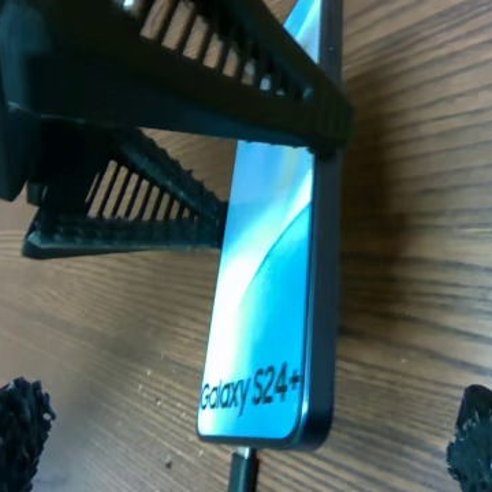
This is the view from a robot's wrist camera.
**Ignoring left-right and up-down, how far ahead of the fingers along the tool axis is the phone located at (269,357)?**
Approximately 15 millimetres.

